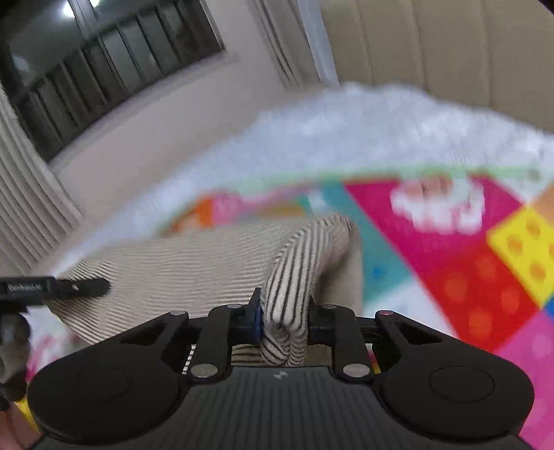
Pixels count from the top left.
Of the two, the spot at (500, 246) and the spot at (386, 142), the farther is the spot at (386, 142).
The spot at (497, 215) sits 21.7 cm from the camera.
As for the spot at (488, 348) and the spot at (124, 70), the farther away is the spot at (124, 70).
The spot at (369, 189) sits 32.7 cm from the camera.
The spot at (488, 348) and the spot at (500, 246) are 11.1 cm apart.
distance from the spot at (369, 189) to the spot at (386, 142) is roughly 15.0 cm
